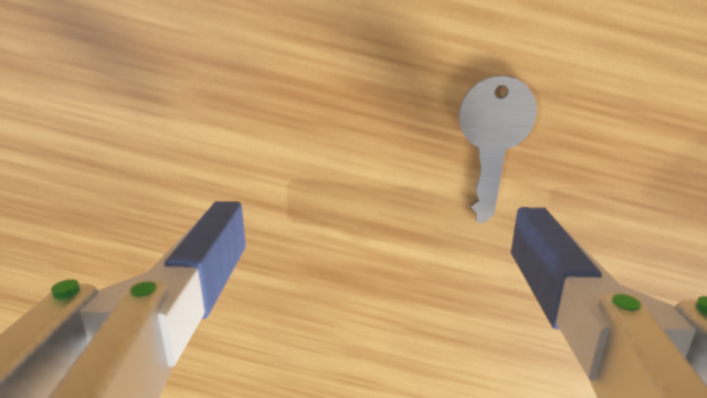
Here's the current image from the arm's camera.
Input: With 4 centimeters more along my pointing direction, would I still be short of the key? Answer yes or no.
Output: no
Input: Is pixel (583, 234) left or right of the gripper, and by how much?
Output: 6.7 centimeters to the right
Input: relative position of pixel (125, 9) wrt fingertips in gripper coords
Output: 7.6 centimeters to the left; 5.8 centimeters up; 2.6 centimeters forward
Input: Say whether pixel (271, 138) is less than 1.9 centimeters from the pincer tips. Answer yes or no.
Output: no
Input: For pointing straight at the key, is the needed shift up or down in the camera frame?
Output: up
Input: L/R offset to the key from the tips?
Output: 3.5 centimeters to the right
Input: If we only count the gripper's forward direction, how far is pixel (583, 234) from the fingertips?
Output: 1.8 centimeters
